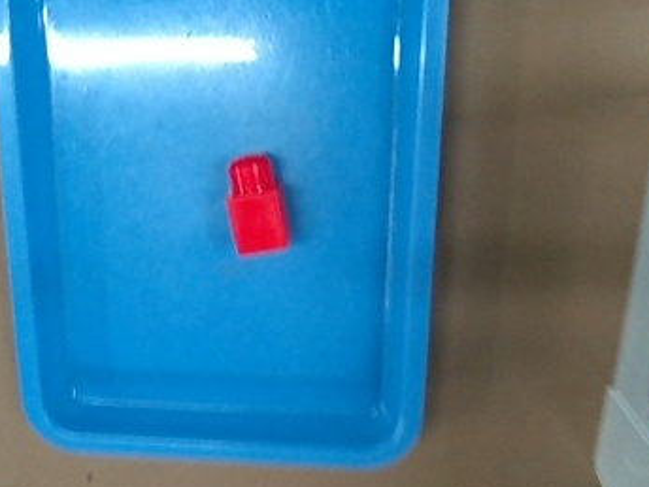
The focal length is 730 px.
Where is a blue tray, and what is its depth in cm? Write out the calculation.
Position in the image: (165, 50)
Endpoints: (2, 192), (436, 192)
Size in pixels = 436 - 2 = 434 px
Actual size ≈ 26.4 cm
Depth = focal length × actual size / size in pixels = 730 × 26.4 / 434 = 44.4 cm
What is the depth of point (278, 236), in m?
0.442
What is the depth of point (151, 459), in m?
0.521
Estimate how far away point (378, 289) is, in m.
0.475
